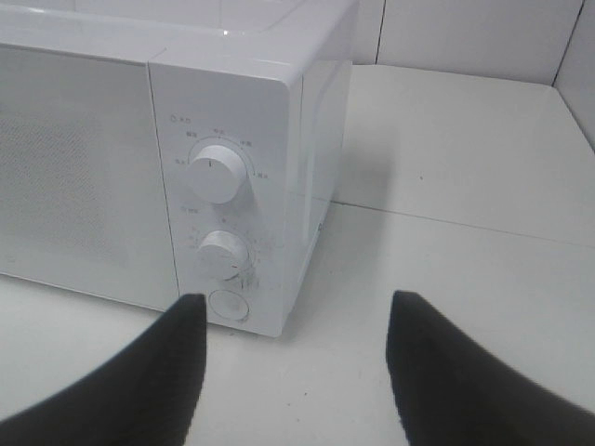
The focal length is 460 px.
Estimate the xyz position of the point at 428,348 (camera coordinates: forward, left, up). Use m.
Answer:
(0.093, -0.026, -0.028)

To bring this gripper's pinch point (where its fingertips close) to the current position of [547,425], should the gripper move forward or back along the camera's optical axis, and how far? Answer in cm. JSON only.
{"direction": "back", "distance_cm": 5.7}

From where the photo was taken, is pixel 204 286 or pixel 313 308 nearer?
pixel 204 286

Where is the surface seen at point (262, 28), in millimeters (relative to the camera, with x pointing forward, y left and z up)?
(371, 28, 141)

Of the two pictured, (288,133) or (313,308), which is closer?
(288,133)

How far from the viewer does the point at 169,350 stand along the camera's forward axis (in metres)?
0.088

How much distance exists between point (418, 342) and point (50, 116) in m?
0.324

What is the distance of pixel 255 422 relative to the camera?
1.195 ft

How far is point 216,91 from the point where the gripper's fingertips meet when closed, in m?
0.205

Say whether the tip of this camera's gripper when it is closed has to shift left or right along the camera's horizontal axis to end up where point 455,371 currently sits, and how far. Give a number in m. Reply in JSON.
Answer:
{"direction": "right", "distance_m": 0.027}

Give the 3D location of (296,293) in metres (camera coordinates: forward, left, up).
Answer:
(0.439, 0.001, -0.083)

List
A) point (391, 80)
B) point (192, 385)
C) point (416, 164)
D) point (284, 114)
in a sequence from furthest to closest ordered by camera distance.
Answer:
1. point (391, 80)
2. point (416, 164)
3. point (284, 114)
4. point (192, 385)

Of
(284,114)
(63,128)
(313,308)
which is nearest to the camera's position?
(284,114)

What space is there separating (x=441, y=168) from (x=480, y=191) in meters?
0.072

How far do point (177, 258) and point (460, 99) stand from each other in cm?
73.5

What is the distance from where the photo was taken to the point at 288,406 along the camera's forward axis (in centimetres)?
37.6

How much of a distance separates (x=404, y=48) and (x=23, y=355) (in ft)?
2.940

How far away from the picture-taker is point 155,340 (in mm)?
91

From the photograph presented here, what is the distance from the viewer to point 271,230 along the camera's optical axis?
34.1 cm

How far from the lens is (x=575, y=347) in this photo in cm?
44.4

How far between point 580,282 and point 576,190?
0.204 m

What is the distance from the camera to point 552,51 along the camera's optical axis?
0.955m

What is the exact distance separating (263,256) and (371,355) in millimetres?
148

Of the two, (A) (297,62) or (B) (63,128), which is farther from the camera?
(B) (63,128)

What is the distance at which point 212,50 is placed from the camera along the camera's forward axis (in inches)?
12.43

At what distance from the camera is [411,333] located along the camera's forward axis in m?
0.102

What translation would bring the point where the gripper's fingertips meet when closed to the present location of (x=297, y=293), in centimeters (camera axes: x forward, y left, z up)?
(33.1, 0.0, -5.4)
